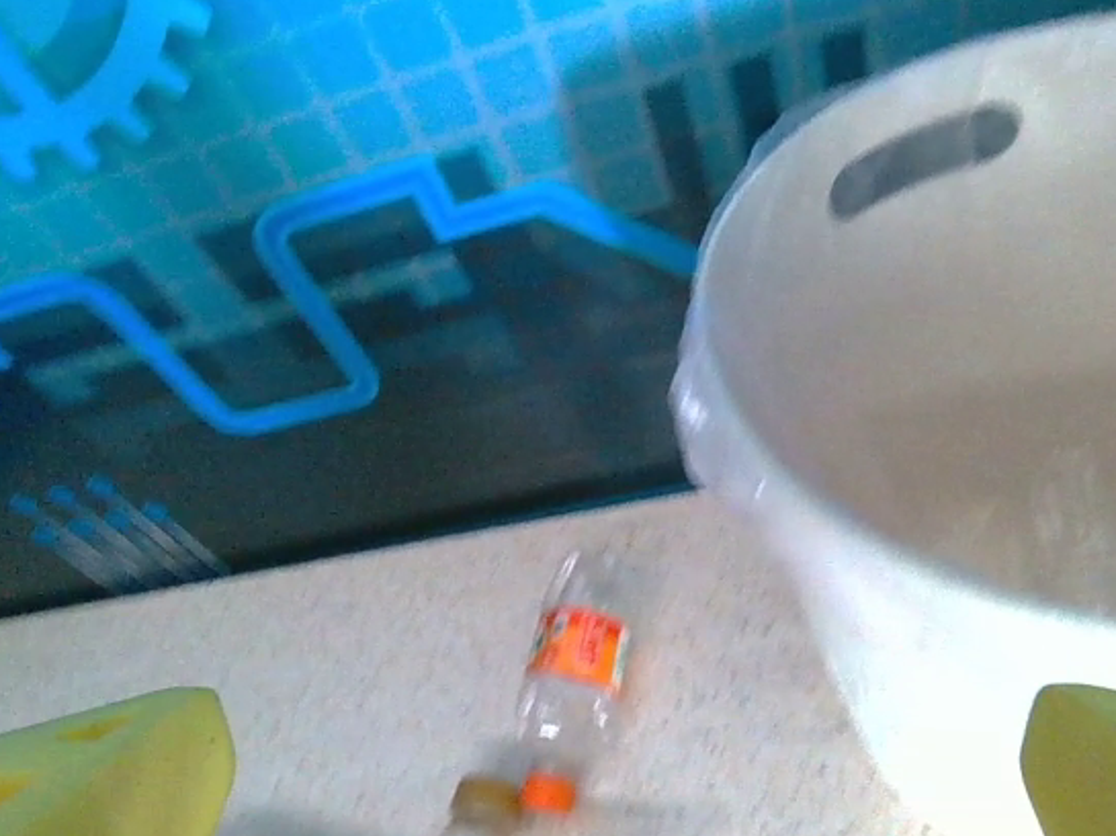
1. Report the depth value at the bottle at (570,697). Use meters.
That's 0.467 meters.
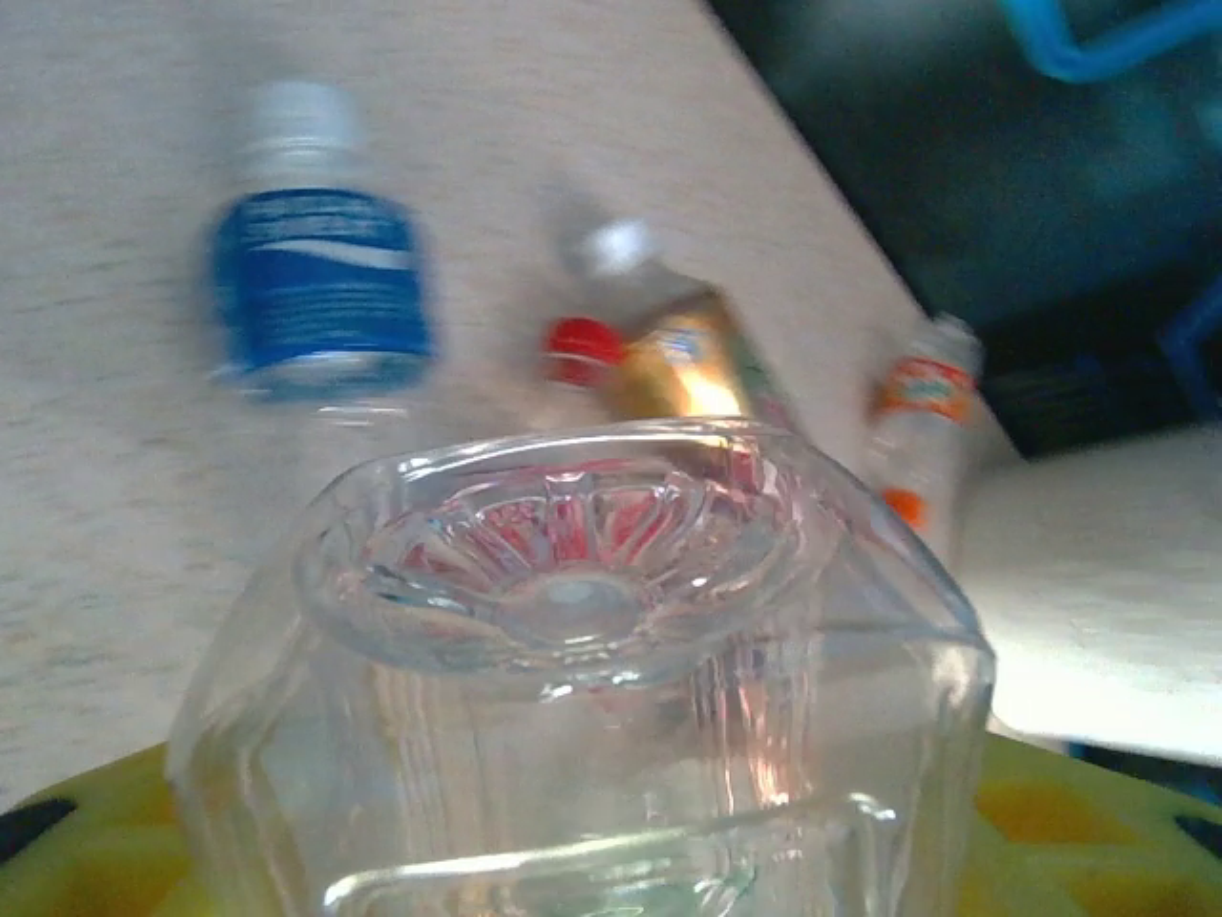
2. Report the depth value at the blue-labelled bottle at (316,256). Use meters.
That's 0.194 meters.
